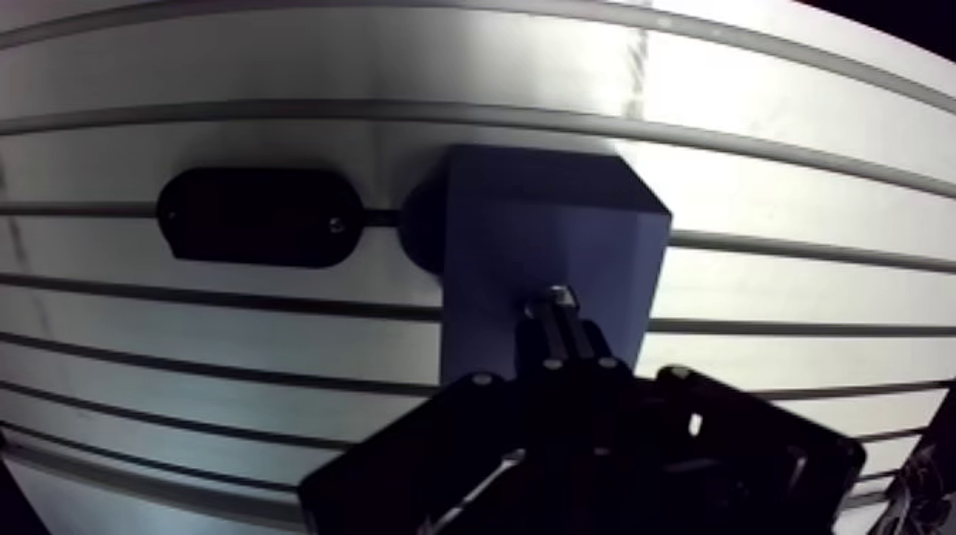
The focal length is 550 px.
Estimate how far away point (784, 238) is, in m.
0.245
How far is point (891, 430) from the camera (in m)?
0.317
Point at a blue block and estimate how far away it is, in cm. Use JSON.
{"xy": [559, 219], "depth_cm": 17.1}
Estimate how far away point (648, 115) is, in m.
0.221
